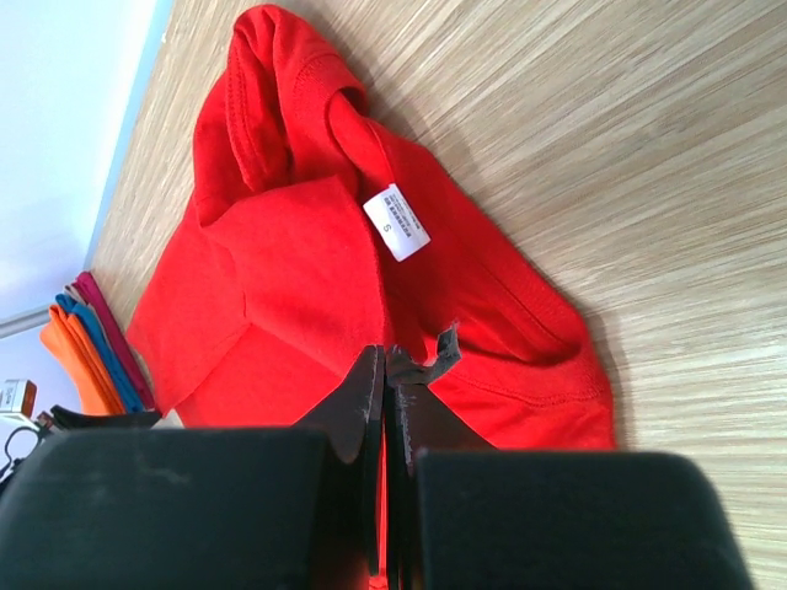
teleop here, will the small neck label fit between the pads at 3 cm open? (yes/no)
yes
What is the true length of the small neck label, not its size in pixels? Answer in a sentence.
Along its longest axis, the small neck label measures 2.5 cm.
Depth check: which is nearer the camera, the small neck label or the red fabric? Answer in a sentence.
When the small neck label and the red fabric are compared by distance to the camera, the closer is the small neck label.
